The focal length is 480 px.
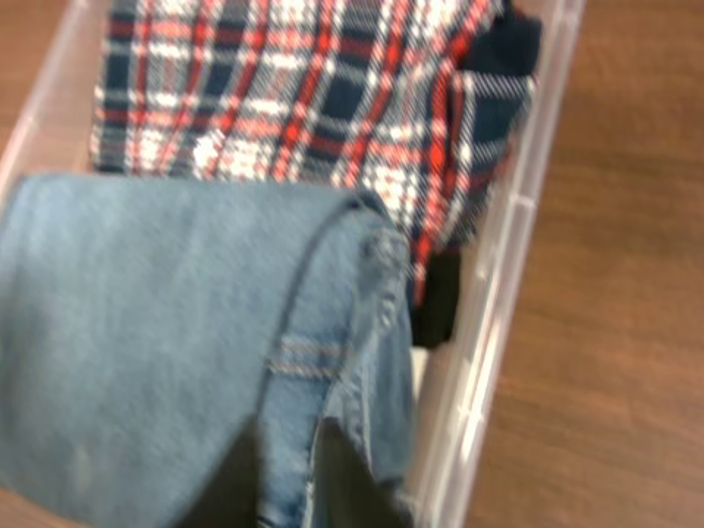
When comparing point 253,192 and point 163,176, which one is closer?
point 253,192

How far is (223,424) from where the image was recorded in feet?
0.64

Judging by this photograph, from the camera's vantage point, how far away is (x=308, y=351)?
19.1cm

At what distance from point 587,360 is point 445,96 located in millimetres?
182

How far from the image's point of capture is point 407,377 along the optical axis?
0.20m

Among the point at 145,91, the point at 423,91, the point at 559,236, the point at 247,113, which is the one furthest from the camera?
the point at 559,236

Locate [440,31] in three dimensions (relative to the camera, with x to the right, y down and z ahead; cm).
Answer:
(3.8, -10.1, 21.0)

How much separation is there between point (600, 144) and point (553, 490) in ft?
0.70

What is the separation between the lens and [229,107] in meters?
0.24

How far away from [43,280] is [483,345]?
25.3 centimetres

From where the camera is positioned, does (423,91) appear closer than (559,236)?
Yes

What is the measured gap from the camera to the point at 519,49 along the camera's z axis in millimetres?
197

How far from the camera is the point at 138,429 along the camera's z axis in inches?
7.93

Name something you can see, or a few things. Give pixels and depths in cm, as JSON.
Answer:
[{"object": "plaid shirt", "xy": [305, 88], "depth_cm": 23.1}, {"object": "dark navy cloth", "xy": [503, 53], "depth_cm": 19.6}]

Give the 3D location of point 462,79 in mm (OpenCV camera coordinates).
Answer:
(45, -75, 200)

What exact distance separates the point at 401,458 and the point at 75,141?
0.25 metres

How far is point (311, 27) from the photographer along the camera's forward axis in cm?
23.1

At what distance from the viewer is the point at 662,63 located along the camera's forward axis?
1.075 feet
